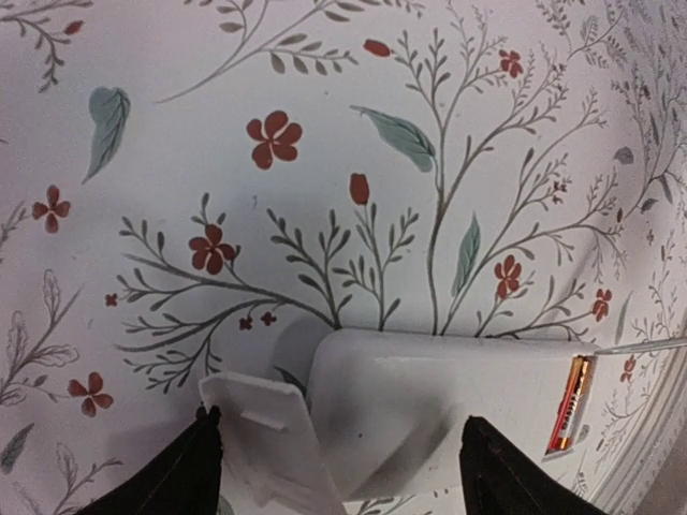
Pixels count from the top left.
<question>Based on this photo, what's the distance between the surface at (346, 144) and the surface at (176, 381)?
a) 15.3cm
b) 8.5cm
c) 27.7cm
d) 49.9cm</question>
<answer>b) 8.5cm</answer>
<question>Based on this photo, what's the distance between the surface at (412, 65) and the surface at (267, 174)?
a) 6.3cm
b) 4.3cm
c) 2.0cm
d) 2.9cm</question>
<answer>a) 6.3cm</answer>
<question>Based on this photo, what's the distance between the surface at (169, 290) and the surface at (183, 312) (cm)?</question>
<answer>0.7cm</answer>
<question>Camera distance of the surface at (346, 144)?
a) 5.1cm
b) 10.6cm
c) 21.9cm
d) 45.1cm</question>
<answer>b) 10.6cm</answer>
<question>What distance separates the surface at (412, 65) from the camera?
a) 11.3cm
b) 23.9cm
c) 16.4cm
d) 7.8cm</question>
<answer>a) 11.3cm</answer>
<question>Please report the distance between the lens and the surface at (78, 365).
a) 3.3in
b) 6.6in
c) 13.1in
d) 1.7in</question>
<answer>a) 3.3in</answer>
